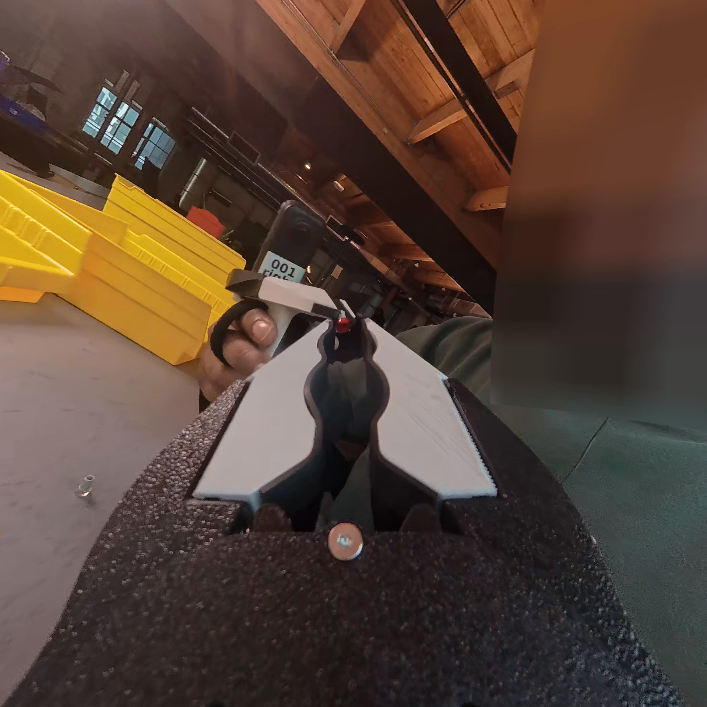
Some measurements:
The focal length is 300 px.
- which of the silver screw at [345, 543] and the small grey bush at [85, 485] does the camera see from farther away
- the small grey bush
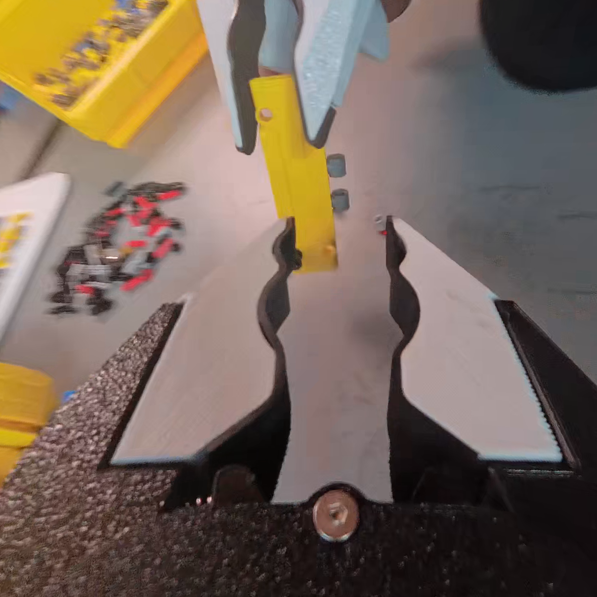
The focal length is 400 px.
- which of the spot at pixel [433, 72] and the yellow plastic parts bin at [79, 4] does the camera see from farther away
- the yellow plastic parts bin at [79, 4]
